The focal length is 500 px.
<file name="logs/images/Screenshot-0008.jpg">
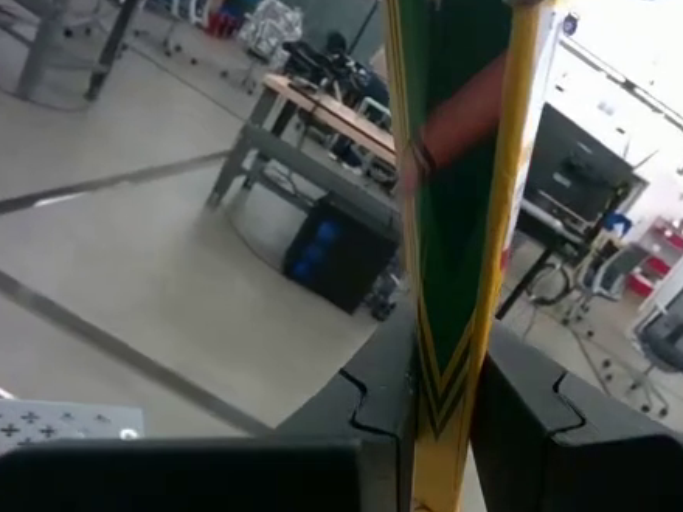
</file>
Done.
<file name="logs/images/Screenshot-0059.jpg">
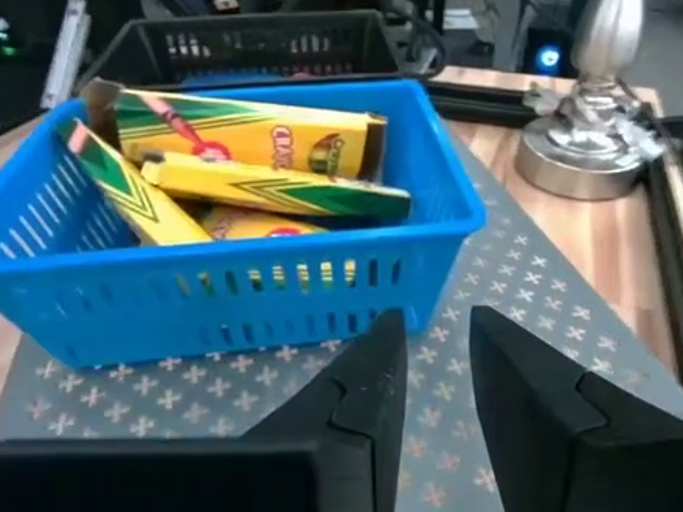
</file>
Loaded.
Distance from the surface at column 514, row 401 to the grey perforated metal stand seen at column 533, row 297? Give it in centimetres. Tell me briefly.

Straight line: 13 cm.

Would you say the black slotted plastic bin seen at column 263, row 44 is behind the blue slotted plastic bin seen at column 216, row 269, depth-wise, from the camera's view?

Yes

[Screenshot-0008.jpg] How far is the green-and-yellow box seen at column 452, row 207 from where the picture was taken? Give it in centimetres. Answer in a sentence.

I'd estimate 7 cm.

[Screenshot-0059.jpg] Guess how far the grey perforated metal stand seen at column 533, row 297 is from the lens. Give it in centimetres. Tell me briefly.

Close to 20 cm.

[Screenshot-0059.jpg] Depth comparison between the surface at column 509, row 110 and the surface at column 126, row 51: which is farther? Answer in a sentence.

The surface at column 509, row 110 sits farther back.

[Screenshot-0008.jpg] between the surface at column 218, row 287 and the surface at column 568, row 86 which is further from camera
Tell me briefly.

the surface at column 568, row 86

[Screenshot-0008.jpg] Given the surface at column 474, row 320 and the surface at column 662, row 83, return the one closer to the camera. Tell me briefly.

Closer: the surface at column 474, row 320

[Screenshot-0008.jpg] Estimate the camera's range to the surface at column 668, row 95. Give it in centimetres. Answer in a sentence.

The depth is 418 cm.

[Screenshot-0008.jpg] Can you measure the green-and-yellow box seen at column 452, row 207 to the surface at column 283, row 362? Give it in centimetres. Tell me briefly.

~217 cm

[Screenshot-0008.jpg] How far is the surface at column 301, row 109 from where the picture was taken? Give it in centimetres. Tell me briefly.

Somewhere near 301 cm.

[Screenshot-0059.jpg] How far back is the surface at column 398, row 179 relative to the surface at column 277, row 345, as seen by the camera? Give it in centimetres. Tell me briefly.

5 cm behind.

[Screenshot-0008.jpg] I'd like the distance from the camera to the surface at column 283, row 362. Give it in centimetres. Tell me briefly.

Close to 217 cm.

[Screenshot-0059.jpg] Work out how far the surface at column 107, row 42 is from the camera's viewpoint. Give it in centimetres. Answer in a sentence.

That's 77 cm.

